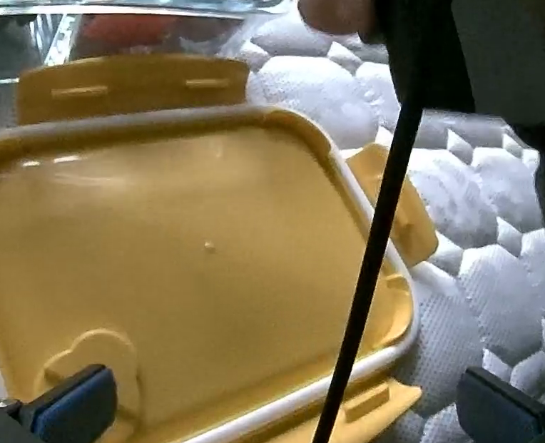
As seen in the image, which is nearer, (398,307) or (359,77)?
(398,307)

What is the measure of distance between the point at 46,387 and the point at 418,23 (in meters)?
0.147

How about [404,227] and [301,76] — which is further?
[301,76]

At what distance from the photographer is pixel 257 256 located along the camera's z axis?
215 millimetres

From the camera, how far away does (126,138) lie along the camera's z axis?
0.214 meters

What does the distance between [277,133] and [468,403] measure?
0.169 meters

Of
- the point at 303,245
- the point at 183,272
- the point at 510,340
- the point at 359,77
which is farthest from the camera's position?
the point at 359,77

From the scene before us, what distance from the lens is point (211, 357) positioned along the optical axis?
7.23 inches

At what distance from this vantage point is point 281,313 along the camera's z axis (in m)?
0.207

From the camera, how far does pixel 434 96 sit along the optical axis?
0.117 m

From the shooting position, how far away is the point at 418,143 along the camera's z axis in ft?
1.049

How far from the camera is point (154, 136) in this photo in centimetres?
22.1

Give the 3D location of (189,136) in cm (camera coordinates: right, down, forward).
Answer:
(-3.6, -3.7, 23.0)

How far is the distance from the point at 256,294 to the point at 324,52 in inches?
7.29

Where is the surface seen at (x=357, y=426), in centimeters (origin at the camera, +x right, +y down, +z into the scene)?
(3.1, 7.5, 18.3)

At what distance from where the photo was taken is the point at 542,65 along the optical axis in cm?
10.8

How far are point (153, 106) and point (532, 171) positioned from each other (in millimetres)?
293

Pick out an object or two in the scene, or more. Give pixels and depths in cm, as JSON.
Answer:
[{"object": "yellow lid", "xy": [170, 262], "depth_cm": 19.5}]
